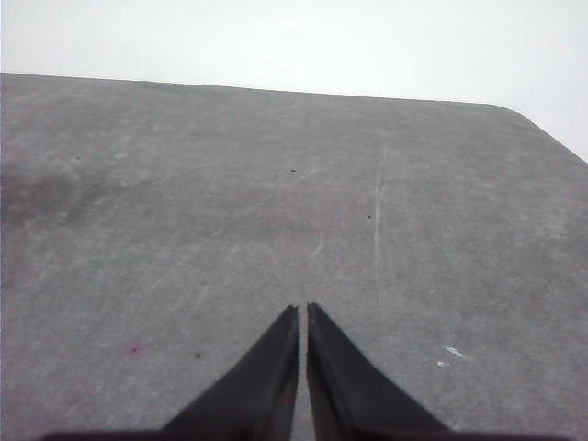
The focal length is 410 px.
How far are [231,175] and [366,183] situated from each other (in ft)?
0.468

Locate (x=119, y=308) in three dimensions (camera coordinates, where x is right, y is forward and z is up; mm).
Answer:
(-118, 272, -58)

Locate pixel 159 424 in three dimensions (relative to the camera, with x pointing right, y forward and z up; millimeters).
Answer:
(-71, 210, -103)

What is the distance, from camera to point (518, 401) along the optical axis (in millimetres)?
235

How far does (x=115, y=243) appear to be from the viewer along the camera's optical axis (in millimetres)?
327

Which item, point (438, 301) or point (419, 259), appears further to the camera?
point (419, 259)

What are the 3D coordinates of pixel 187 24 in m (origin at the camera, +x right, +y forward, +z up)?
(-0.176, 0.645, 0.301)

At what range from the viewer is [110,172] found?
1.383 ft

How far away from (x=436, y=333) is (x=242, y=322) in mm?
127

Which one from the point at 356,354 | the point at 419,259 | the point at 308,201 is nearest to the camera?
the point at 356,354

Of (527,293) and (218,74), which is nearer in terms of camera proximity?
(527,293)

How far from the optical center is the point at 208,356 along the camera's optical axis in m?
0.245

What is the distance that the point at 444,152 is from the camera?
0.528 meters

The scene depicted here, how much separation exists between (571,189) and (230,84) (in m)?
0.518

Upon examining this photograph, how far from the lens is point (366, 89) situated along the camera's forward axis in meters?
0.699

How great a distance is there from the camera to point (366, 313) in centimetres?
28.3

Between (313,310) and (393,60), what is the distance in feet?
2.077

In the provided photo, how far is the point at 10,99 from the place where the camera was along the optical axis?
1.880ft

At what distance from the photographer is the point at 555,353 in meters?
0.267

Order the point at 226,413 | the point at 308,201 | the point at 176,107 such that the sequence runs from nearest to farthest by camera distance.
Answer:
the point at 226,413 → the point at 308,201 → the point at 176,107

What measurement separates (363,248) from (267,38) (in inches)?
17.72

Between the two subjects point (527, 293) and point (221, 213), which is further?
point (221, 213)
